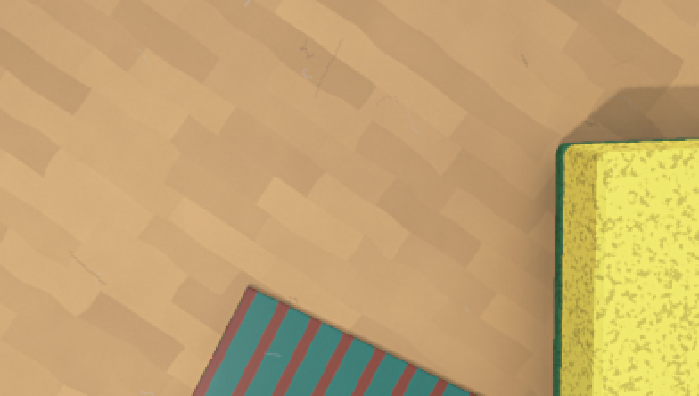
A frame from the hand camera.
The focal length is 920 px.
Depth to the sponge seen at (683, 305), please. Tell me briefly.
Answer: Close to 0.286 m.
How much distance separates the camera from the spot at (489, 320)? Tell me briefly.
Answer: Depth: 0.316 m.
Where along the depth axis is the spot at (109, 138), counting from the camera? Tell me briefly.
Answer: Maybe 0.286 m.
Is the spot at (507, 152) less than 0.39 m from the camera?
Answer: yes
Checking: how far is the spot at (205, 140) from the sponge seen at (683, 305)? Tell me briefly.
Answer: It's about 0.152 m.
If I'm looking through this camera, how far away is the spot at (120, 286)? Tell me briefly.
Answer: Around 0.293 m.
